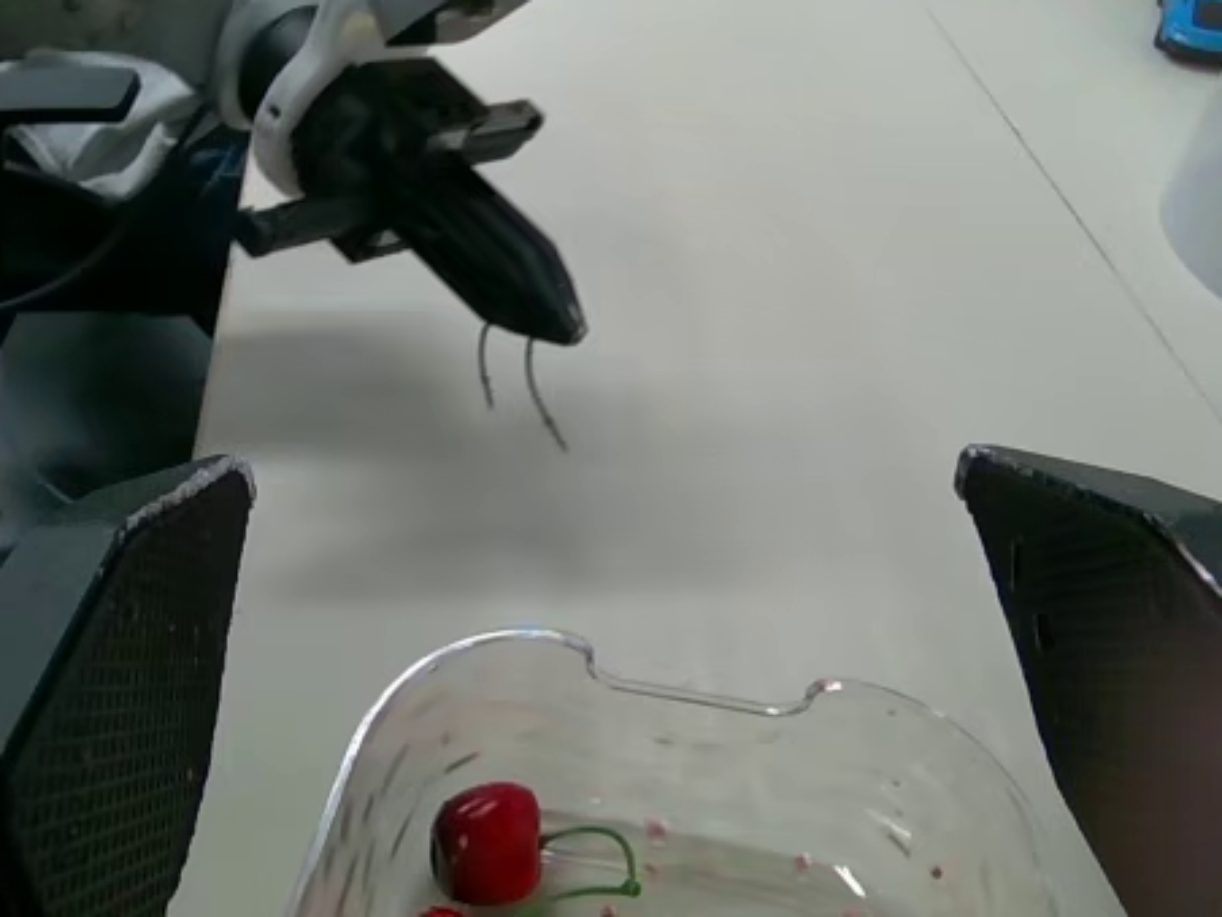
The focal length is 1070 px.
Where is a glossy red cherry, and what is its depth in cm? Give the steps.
Location: (487, 864)
Opposite edges: (485, 785), (485, 904)
Size in the image = 904 - 785 = 119 px
Physical size ≈ 2.9 cm
Depth = focal length · physical size / size in the image = 1070 · 2.9 / 119 = 26.1 cm
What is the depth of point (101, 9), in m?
0.335
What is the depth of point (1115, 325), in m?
0.440
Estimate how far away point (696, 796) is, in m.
0.291
